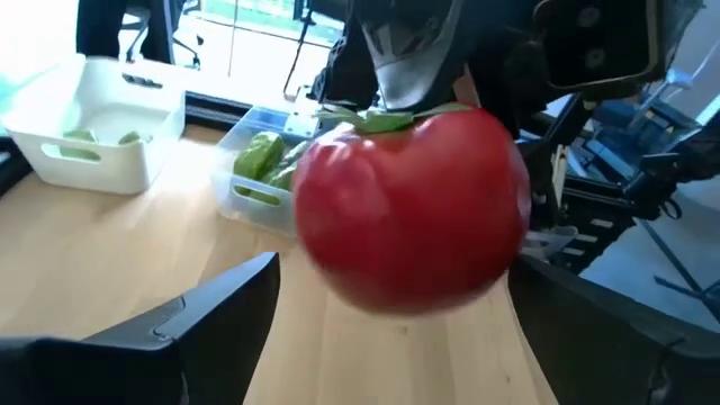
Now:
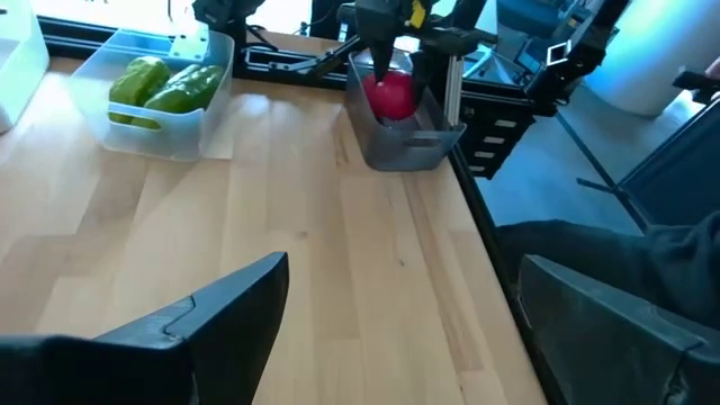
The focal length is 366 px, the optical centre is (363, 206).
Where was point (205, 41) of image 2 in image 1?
[314, 118]
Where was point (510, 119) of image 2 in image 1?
[607, 219]
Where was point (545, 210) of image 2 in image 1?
hidden
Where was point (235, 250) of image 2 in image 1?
[336, 338]
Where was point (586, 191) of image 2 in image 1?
[669, 293]
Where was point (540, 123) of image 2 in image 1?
hidden
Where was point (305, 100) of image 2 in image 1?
hidden
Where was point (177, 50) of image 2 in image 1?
[290, 125]
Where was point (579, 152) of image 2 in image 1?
[658, 248]
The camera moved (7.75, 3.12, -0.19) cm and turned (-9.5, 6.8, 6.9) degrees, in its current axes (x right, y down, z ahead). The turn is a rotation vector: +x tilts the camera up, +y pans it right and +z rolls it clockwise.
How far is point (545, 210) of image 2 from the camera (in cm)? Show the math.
Same point in image 1: hidden, so can't triangulate
Depth by eye ≈ 173.7 cm
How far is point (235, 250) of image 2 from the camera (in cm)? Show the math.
Same point in image 1: (336, 338)
Lens distortion: small
With the camera's turn undone = (336, 338) rotated by (9.5, -6.8, -6.9) degrees = (306, 279)
Disparity in x = 306 - 235 = 71 px
Pixels from centre = 306 - 363 = -57 px
Depth = (focal length · move right - pixels from centre · move ahead) / disparity = (366 · 7.75 - (-57) · (-0.19)) / 71 = (2836.5 - 10.83) / 71 = 2825.67 / 71 = 39.8 cm
